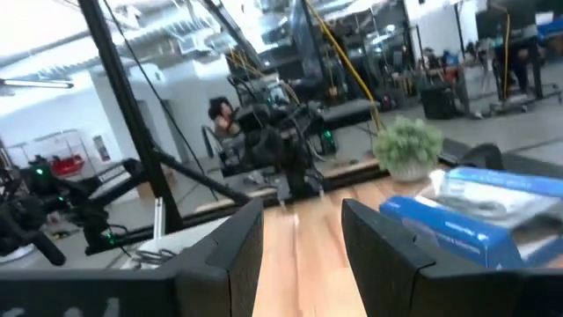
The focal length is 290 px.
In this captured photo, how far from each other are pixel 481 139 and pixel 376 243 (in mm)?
3675

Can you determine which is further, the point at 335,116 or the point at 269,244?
the point at 335,116

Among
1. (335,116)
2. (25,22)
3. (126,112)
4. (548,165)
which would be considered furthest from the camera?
(25,22)

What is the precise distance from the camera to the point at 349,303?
0.355 m

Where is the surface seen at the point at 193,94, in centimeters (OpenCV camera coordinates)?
(-138.9, -106.4, 459.9)

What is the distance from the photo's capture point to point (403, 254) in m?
0.065

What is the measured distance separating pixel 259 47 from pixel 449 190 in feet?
14.809

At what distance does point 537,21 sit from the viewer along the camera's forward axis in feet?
11.432

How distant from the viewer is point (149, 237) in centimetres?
79.6

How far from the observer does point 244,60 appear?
452.7cm

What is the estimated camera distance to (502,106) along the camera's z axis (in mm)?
3628

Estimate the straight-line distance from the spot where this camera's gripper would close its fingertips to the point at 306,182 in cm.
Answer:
64.4

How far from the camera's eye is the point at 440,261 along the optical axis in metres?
0.060

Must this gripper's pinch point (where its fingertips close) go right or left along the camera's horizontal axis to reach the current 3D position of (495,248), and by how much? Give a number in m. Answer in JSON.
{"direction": "right", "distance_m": 0.215}

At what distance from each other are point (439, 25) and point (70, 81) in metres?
5.535

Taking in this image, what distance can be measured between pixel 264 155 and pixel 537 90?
4459 millimetres

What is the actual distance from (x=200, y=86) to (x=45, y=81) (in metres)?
2.142

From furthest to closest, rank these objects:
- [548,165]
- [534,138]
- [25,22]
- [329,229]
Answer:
[25,22] > [534,138] > [548,165] > [329,229]

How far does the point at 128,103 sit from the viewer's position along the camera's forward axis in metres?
0.712

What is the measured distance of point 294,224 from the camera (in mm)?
617

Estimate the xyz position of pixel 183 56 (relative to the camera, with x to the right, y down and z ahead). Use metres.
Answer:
(-1.530, -1.644, 4.498)

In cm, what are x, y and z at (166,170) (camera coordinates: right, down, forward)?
(-30.9, 2.7, 77.6)

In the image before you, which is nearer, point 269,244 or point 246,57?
point 269,244

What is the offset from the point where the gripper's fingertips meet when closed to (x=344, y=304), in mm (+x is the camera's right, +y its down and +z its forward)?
(71, 162, 246)

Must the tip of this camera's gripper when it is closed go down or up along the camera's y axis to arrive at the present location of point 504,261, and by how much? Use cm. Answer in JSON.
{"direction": "down", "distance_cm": 8.8}

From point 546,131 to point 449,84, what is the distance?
1403 mm

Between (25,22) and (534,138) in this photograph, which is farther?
(25,22)
